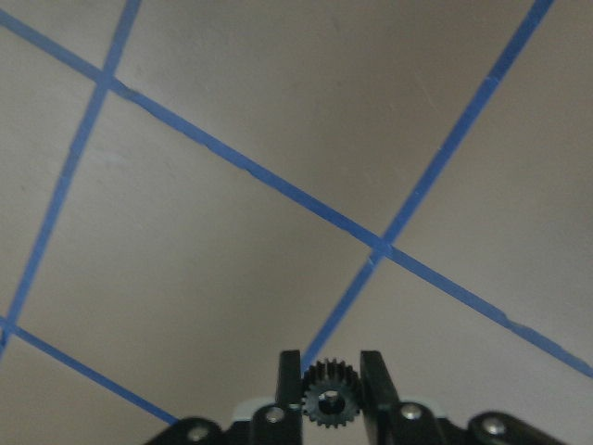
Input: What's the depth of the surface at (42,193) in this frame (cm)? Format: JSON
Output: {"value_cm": 35.0}
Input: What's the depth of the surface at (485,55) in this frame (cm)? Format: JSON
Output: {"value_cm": 28.3}
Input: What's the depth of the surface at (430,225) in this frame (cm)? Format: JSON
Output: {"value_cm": 31.8}
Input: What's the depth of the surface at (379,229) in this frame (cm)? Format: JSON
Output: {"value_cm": 32.3}
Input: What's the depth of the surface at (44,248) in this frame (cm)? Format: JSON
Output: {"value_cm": 36.3}
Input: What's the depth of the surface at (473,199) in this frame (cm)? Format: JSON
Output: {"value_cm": 30.9}
